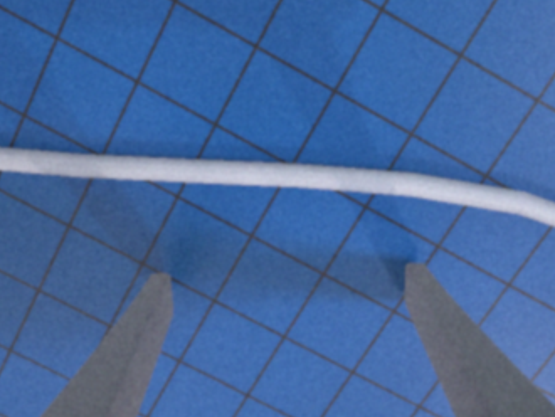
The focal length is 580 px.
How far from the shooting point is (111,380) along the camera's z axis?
0.349 feet

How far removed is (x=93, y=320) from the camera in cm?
16.6

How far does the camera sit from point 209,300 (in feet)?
0.531

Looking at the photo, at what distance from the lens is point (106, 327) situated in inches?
6.57
